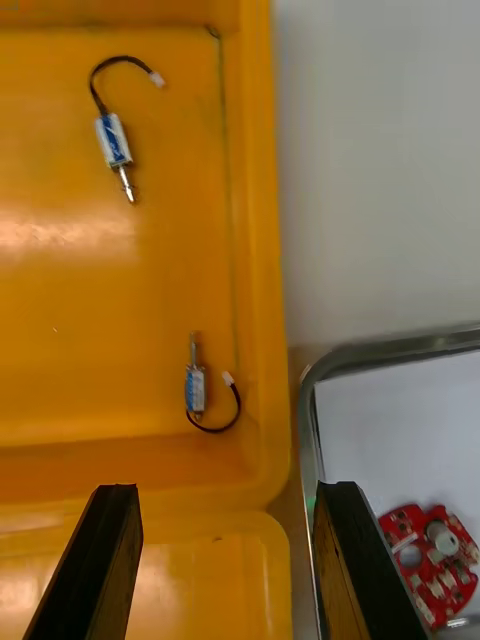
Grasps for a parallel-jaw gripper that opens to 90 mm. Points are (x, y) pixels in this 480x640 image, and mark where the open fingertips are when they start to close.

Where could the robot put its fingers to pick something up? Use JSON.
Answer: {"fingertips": [[94, 171], [149, 154]]}

